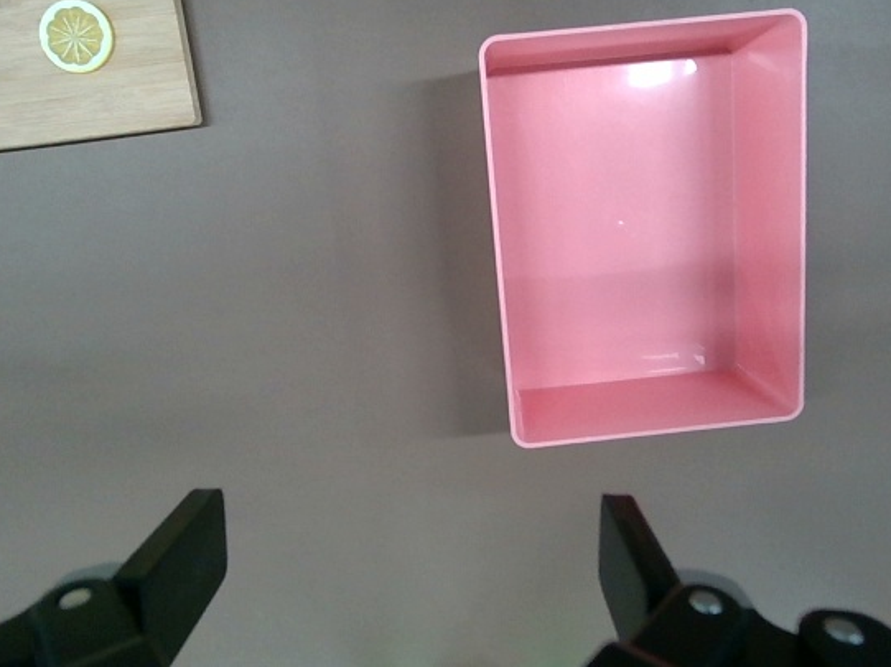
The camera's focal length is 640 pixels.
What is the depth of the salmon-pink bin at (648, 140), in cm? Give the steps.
Real size: about 25.5 cm
Opposite edges: (494, 242), (804, 215)
Size in the image = sqrt((804 - 494)^2 + (242 - 215)^2) = 311 px
Depth = focal length * real size / size in the image = 640 * 25.5 / 311 = 52.5 cm
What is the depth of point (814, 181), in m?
0.58
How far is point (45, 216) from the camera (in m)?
0.57
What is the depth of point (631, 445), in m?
0.62
